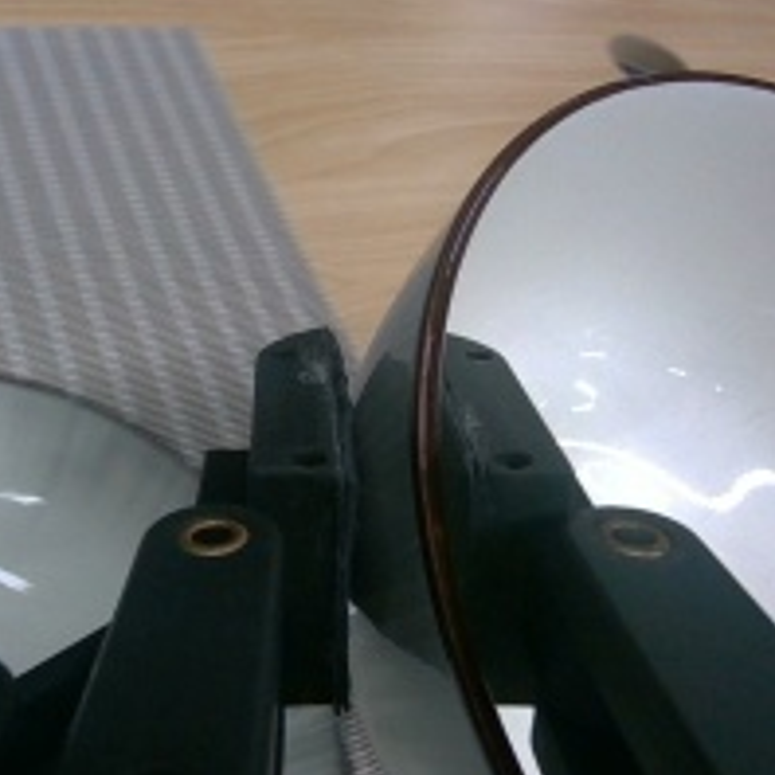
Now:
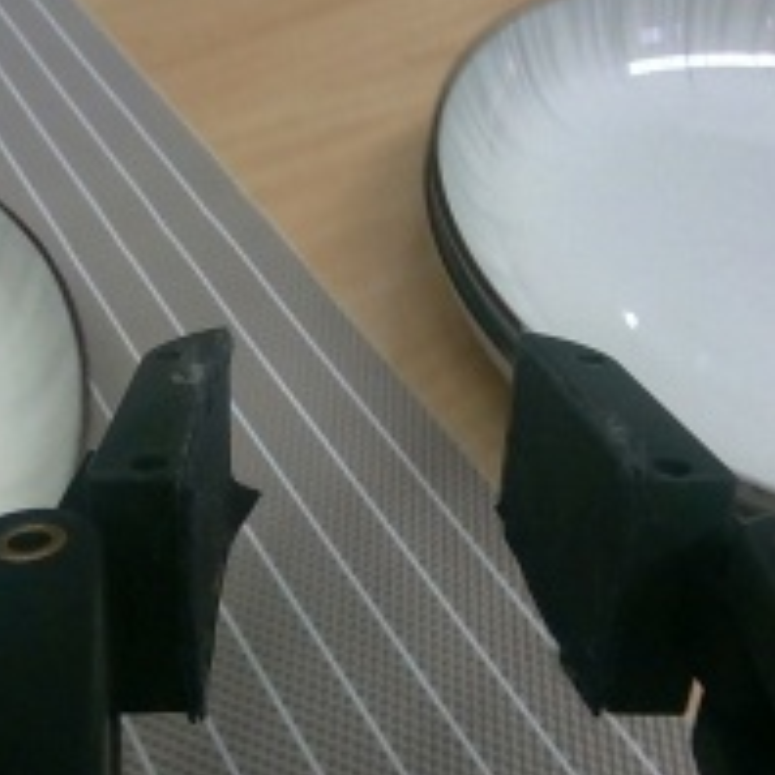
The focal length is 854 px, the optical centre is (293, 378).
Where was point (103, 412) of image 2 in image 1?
[296, 754]
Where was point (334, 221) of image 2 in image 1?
hidden
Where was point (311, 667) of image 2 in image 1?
out of view
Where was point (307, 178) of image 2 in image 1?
hidden
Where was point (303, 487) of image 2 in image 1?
out of view
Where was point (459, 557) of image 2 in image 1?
out of view
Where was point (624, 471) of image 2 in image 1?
on the gripper
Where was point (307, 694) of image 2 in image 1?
out of view
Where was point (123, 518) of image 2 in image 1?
on the gripper
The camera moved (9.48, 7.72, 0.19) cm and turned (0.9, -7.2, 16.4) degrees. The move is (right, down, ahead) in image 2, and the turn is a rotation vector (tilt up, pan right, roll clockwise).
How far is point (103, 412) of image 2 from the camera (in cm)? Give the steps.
Same point in image 1: (296, 754)
Lens distortion: small
With the camera's turn undone = (296, 754) rotated by (-0.9, 7.2, -16.4) degrees = (514, 744)
Shift in x = 514 - 103 = 411 px
Pixels from centre = 514 - 293 = 221 px
Depth = (focal length × move right - pixels from centre × move ahead) / shift = (854 × 9.48 - 221 × 0.19) / 411 = (8095.92 - 41.99) / 411 = 8053.93 / 411 = 19.6 cm
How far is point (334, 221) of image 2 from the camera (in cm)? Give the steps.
Same point in image 1: hidden, so can't triangulate
Depth by eye ≈ 23.4 cm
